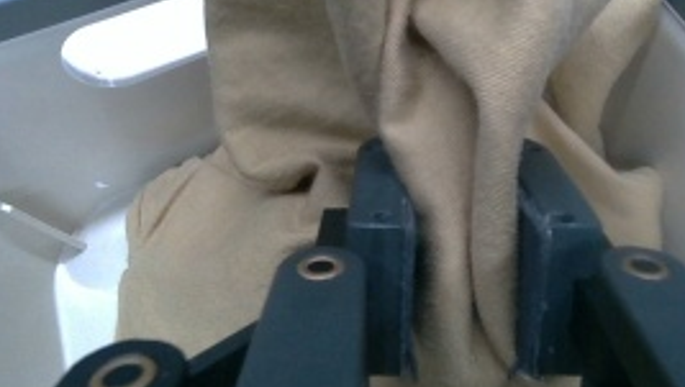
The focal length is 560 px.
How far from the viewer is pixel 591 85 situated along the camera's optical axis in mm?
118

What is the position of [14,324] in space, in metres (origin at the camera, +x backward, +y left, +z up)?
(-0.167, 0.091, -0.036)

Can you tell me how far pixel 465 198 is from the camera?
0.085 meters

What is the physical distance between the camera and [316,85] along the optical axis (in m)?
0.118

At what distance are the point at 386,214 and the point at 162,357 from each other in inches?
1.34

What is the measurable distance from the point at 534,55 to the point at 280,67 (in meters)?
0.059

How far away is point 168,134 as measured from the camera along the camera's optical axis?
18.1 cm

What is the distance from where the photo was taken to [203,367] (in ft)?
0.223

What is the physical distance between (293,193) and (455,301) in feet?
0.224

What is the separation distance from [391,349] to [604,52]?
0.086 metres

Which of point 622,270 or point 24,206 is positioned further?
point 24,206

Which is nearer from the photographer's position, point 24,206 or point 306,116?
point 306,116

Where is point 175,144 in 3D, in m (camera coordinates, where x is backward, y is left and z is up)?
(-0.186, 0.054, 0.016)

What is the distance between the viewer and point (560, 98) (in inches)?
4.70

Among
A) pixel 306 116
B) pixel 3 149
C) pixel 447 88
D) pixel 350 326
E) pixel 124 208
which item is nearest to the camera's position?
pixel 350 326

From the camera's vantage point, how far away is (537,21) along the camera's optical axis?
0.235 ft

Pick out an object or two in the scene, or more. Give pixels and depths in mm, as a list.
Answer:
- tan cloth [463, 98]: 85 mm

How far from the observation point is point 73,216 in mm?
189
